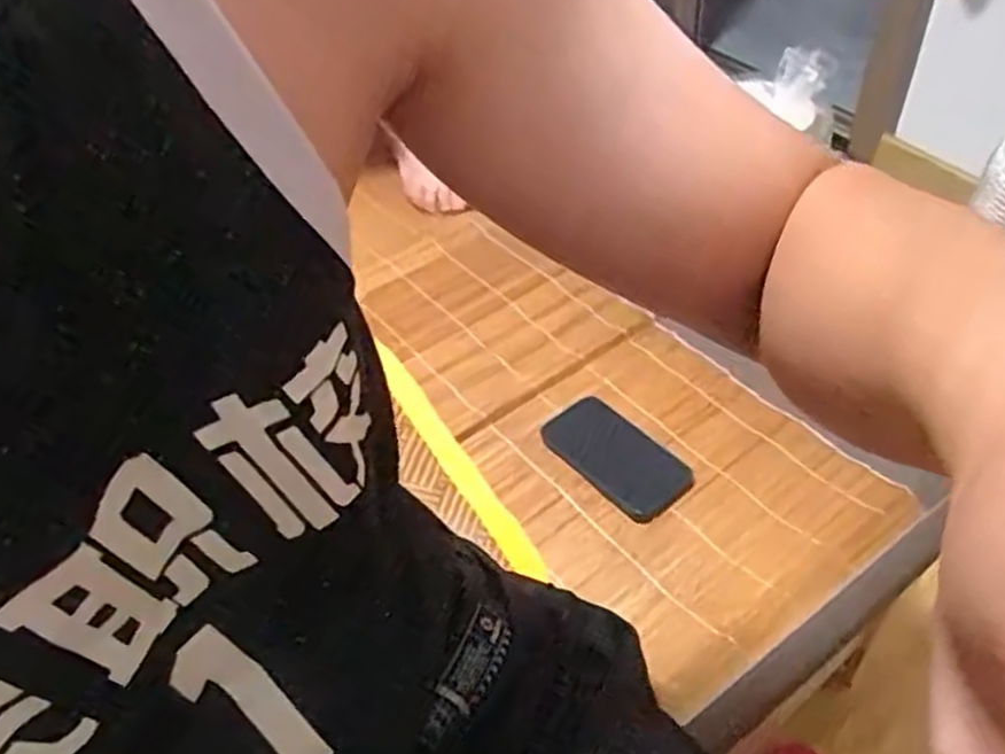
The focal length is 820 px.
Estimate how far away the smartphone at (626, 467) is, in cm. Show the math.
Edge pixels: (560, 412), (673, 504)
True size across the view: about 14.0 cm
Apparent size = sqrt((673 - 560)^2 + (504 - 412)^2) = 146 px
Distance from the camera = focal length * true size / apparent size = 820 * 14.0 / 146 = 78.6 cm
